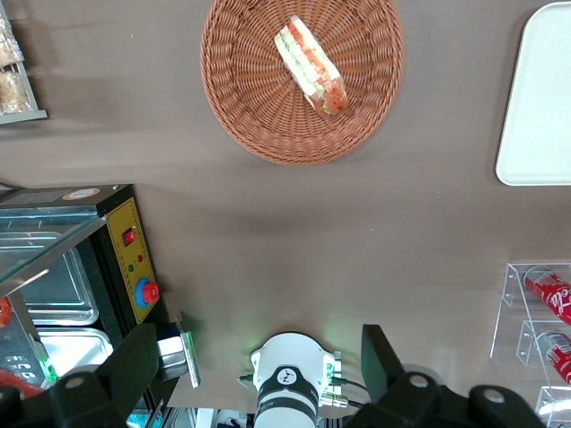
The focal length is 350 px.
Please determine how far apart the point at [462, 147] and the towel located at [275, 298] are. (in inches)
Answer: I can't see the towel here.
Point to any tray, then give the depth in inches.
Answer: [541, 98], 21.2in
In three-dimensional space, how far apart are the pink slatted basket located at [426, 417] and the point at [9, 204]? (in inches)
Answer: I can't tell, because I don't see any pink slatted basket.
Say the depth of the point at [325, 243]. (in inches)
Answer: 26.8in.
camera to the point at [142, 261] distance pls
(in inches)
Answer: 27.8in.
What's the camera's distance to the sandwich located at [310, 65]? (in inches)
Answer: 18.2in.
